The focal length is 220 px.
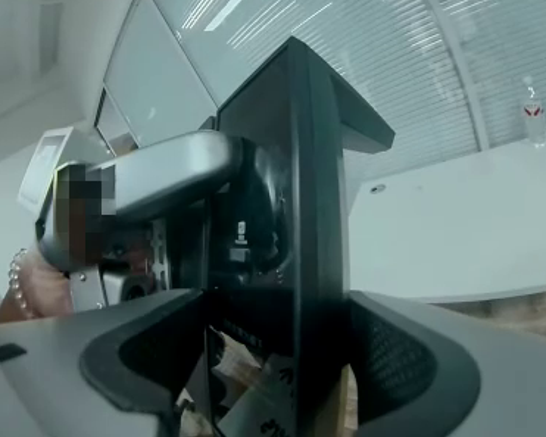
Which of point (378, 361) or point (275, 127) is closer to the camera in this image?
point (378, 361)

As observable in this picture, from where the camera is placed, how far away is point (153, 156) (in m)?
0.106

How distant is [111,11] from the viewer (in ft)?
3.295

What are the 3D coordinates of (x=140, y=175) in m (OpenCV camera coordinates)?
(-0.071, -0.021, 0.107)

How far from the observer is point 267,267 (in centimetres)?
10.1

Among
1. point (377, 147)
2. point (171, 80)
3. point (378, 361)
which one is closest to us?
point (378, 361)

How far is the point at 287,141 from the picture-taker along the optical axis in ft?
0.312

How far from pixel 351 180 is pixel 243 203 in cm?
102.5

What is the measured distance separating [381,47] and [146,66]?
4.831ft

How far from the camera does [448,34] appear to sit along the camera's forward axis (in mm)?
457

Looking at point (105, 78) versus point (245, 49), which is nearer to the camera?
point (245, 49)

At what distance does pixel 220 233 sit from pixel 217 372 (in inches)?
3.44

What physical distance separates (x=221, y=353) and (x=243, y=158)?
11.2 centimetres

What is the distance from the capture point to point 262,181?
0.104m

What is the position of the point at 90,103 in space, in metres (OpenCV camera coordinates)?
(-2.076, -1.218, 1.891)

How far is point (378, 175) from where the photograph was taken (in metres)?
0.955

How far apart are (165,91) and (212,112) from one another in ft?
1.421

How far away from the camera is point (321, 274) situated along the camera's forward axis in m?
0.092

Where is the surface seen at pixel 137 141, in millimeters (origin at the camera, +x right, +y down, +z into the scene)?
(-1249, -670, 1784)

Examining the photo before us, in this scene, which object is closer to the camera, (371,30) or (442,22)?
(442,22)

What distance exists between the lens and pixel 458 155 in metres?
0.714

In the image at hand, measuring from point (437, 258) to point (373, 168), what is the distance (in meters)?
0.558

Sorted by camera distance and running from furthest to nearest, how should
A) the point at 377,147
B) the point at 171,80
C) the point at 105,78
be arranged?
the point at 105,78 > the point at 171,80 > the point at 377,147
